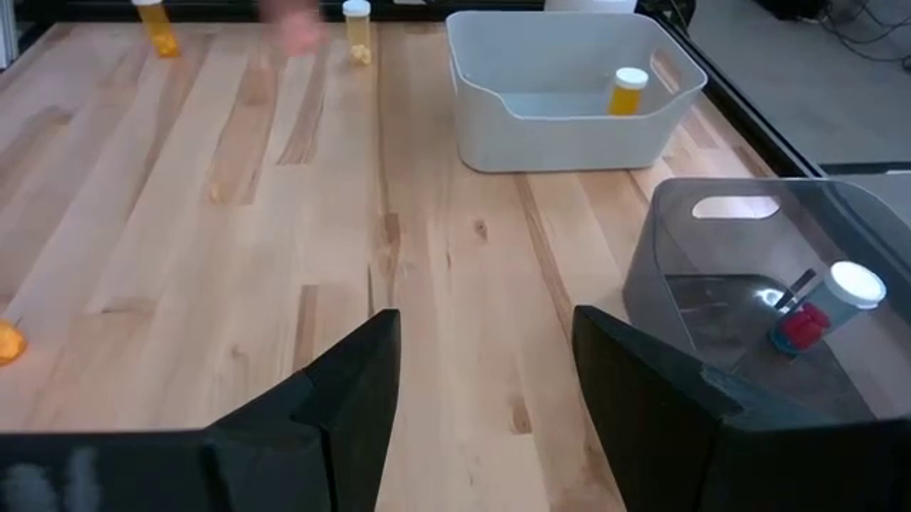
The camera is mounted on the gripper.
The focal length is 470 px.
claw alignment to the round white cap seen at x=631, y=77	Right by 13.6 cm, then up by 5.8 cm.
lens-to-round white cap seen at x=631, y=77 distance	38.1 cm.
